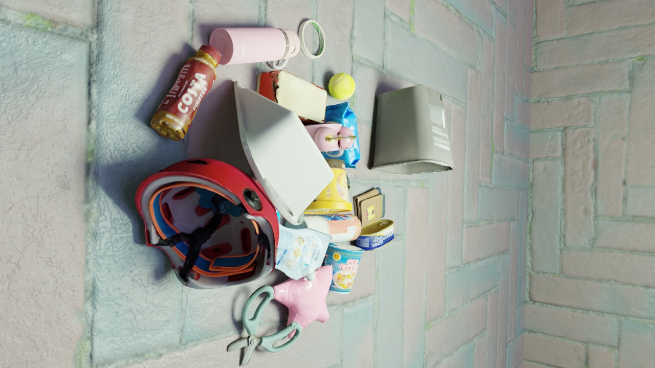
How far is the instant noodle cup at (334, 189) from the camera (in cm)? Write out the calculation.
Edge pixels: (328, 158), (328, 213)
Physical span ≈ 12.5 cm
Span in the image = 213 - 158 = 55 px
Focal length ≈ 470 px
Depth = focal length × physical span / span in the image = 470 × 12.5 / 55 = 106.8 cm
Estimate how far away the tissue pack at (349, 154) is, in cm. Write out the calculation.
Edge pixels: (348, 104), (344, 165)
Physical span ≈ 14.4 cm
Span in the image = √((348 - 344)² + (165 - 104)²) = 61 px
Depth = focal length × physical span / span in the image = 470 × 14.4 / 61 = 111.0 cm
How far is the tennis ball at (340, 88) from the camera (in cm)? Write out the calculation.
Edge pixels: (341, 72), (341, 100)
Physical span ≈ 6.8 cm
Span in the image = 100 - 72 = 28 px
Depth = focal length × physical span / span in the image = 470 × 6.8 / 28 = 114.1 cm
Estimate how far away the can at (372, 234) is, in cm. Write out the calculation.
Edge pixels: (355, 244), (393, 225)
Physical span ≈ 11.6 cm
Span in the image = √((393 - 355)² + (244 - 225)²) = 42 px
Depth = focal length × physical span / span in the image = 470 × 11.6 / 42 = 129.8 cm
